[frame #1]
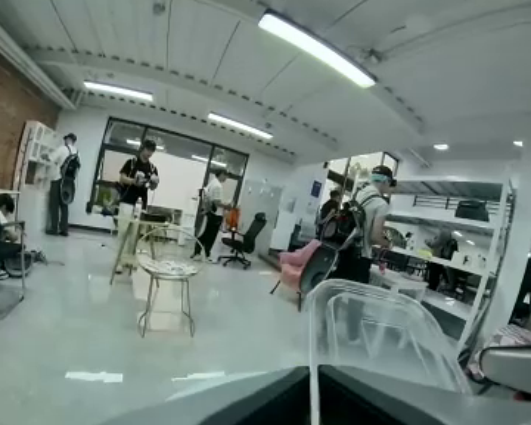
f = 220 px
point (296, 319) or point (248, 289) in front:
point (296, 319)
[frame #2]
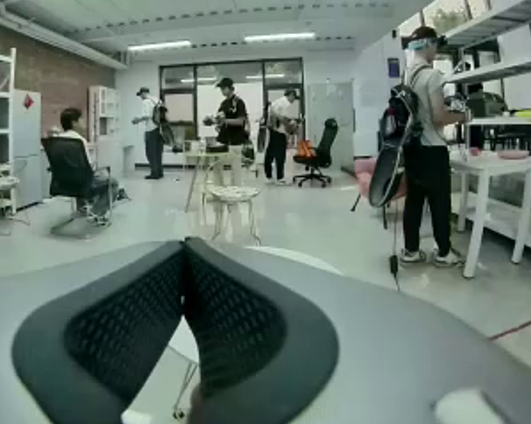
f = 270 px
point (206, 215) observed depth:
10.1 feet
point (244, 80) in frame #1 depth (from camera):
10.2 feet
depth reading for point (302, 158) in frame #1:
18.2 feet
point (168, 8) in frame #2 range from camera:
9.4 feet
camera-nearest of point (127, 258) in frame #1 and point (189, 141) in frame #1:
point (127, 258) in frame #1
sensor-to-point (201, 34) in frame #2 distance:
13.0 feet
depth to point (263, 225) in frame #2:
9.4 feet
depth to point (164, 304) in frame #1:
6.4 feet
